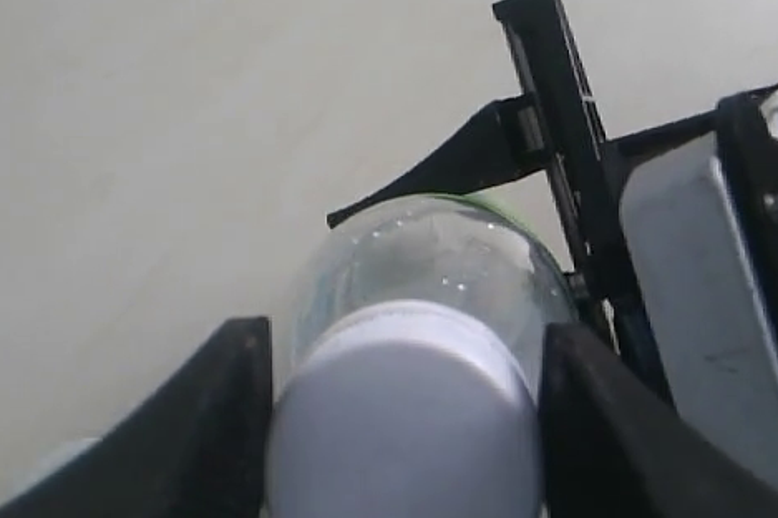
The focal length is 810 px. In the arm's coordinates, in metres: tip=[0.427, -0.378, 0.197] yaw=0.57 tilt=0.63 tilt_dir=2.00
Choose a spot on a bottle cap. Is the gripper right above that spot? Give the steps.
Bottle cap: at (408, 467)
Spot straight below the gripper: (352, 382)
Gap right in the picture ≈ -0.005 m (measured parallel to the ground, though from here the point appears right of the landing spot)
Gap up in the picture ≈ -0.008 m
Picture right, in the arm's axes = (cos(yaw), sin(yaw)) = (cos(0.57), sin(0.57)) = (0.842, 0.540)
Picture up, in the arm's axes = (-sin(yaw), cos(yaw)) = (-0.540, 0.842)
Move = gap right × picture right + gap up × picture up = -0.005 × (0.842, 0.540) + (-0.008) × (-0.540, 0.842) = (0.000, -0.009) m
Goal = tip + move = (0.427, -0.378) + (0.000, -0.009) = (0.427, -0.387) m
Distance to move = √(0.000² + (-0.009)²) = 0.009 m
Lined up (within 0.02 m)? 0.009 < 0.02, so yes
